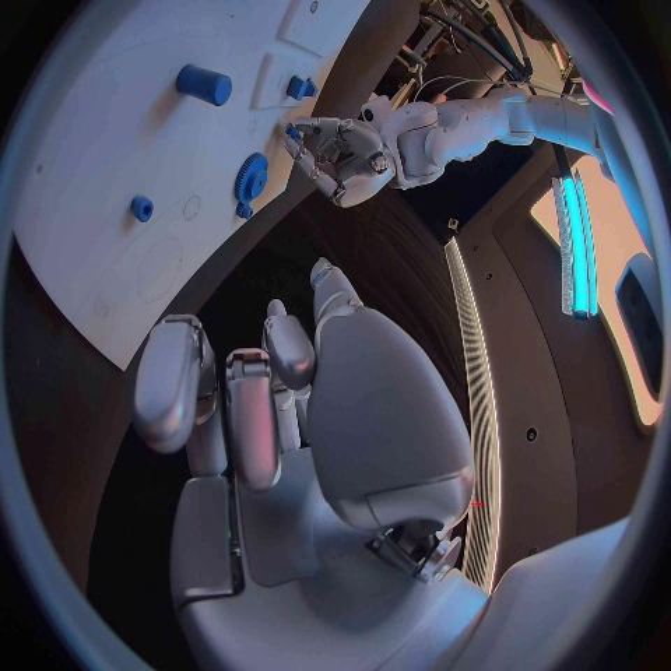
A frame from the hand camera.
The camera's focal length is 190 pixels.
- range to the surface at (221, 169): 165 millimeters.
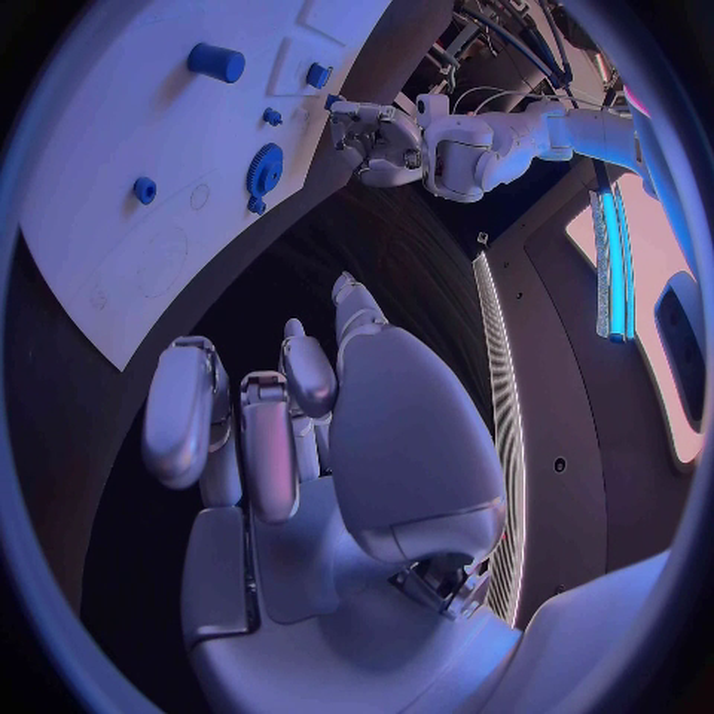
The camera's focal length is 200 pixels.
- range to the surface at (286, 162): 246 millimeters.
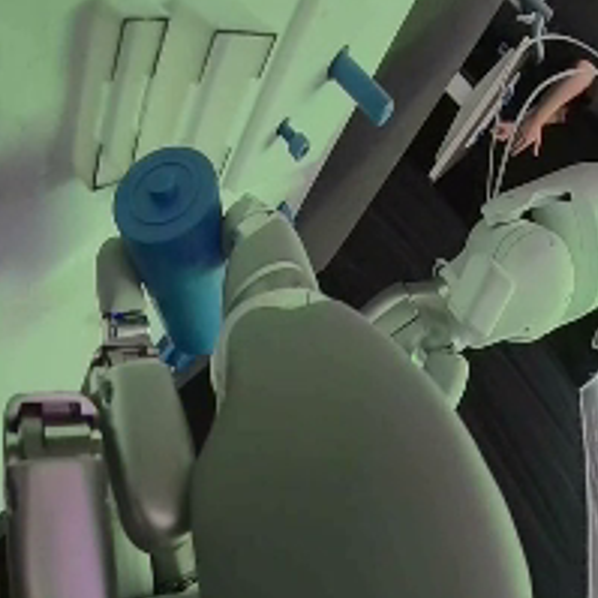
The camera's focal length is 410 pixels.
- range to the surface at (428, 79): 521 millimeters.
